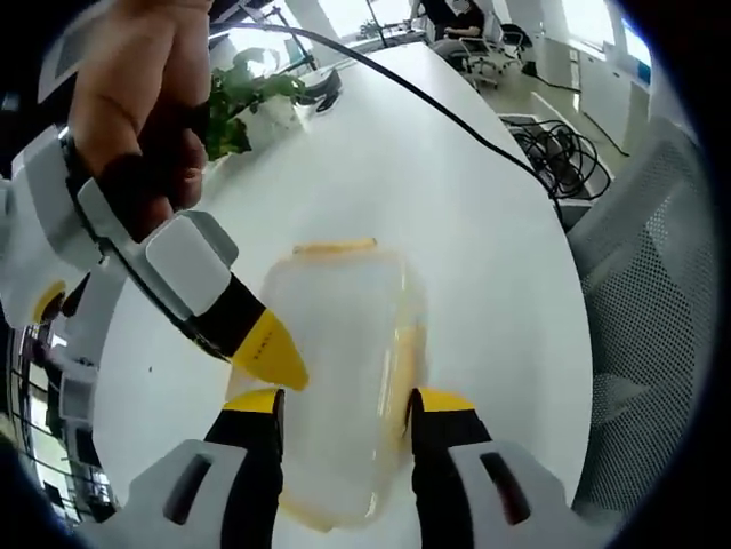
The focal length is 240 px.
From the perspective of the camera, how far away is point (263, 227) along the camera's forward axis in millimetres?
352

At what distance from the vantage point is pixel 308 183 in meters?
0.36

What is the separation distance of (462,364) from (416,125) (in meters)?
0.38

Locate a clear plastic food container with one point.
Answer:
[336, 332]

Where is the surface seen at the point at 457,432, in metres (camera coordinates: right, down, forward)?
(0.032, 0.051, 0.063)

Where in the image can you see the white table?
(480, 262)

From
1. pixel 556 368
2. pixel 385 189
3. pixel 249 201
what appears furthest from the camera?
pixel 249 201

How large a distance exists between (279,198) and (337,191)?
0.12 meters

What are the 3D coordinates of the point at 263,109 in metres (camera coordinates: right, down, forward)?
(-0.225, -0.388, 0.427)

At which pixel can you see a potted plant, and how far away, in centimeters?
(233,96), 35.8 centimeters

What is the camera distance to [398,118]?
384 millimetres

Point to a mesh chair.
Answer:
[650, 343]

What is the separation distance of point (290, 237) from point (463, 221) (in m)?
0.22

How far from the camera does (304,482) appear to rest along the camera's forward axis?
6.08 inches

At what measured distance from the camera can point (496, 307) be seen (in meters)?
0.18

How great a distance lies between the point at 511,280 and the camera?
0.18m

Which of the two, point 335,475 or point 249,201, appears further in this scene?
point 249,201

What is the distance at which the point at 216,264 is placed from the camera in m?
0.07

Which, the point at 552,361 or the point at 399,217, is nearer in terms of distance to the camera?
the point at 552,361

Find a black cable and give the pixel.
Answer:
(454, 116)

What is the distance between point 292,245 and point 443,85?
0.53m

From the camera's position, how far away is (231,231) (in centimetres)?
39.1
